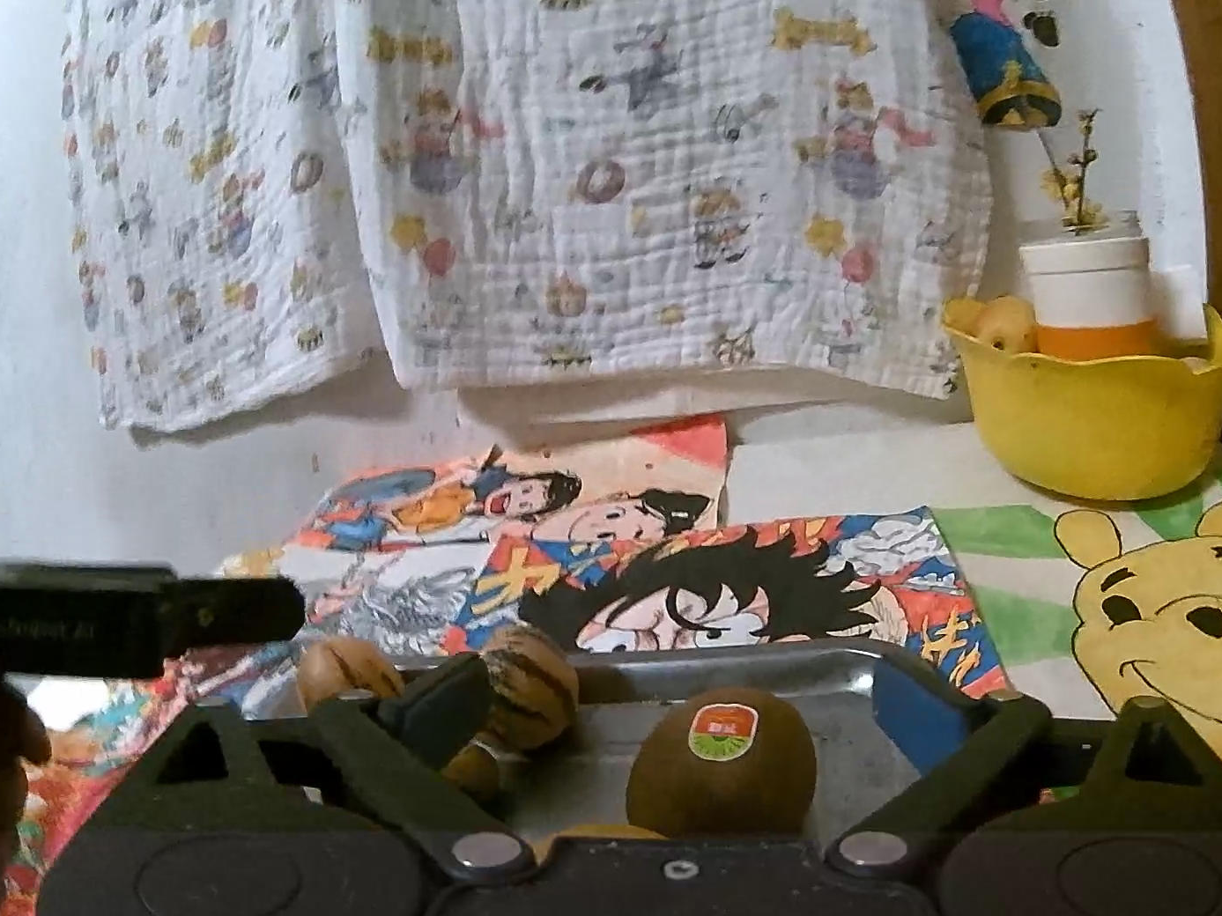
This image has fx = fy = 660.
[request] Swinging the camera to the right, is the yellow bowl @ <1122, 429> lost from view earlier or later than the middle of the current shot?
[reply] later
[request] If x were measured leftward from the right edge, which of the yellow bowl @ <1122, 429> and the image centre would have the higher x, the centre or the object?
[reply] the centre
